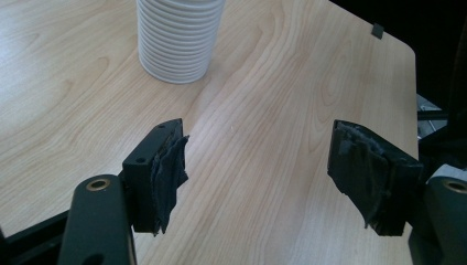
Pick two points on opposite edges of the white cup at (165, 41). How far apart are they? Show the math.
True size ≈ 6.9 cm
Endpoints: (139, 41), (214, 41)
Size in pixels = 214 − 139 = 75 px
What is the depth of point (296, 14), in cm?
38.5
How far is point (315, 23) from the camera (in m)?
0.39
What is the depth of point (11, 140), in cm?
17.2
